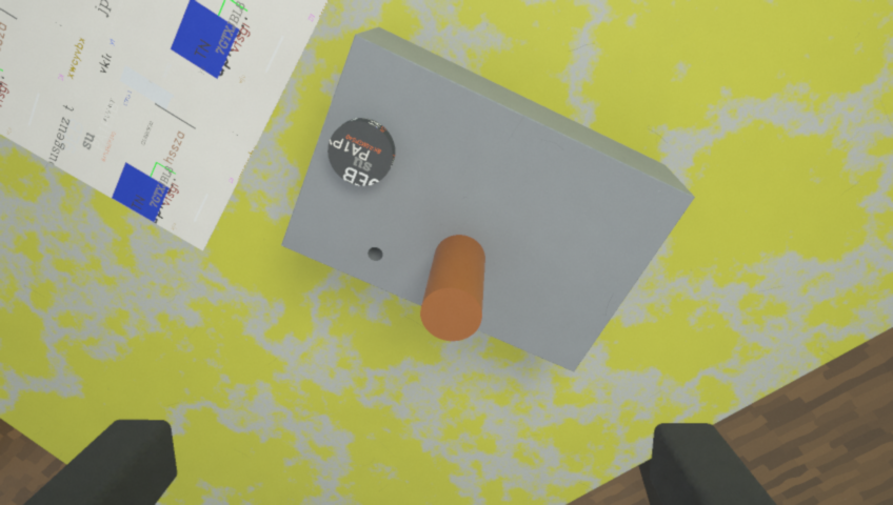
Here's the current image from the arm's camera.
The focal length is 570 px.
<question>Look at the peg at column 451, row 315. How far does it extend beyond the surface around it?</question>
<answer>about 5.2cm</answer>
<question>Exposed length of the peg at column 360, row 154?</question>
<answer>about 0.7cm</answer>
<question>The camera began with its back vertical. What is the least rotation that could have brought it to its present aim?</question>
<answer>about 65 degrees</answer>
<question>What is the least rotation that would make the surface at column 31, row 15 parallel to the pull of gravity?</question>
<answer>about 90 degrees</answer>
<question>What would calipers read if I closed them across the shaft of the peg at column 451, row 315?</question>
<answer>about 2.4cm</answer>
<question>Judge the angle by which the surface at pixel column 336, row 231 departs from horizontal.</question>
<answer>about 0 degrees</answer>
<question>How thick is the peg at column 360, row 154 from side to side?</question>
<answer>about 2.9cm</answer>
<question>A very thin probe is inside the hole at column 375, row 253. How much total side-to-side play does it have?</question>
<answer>about 0.7cm</answer>
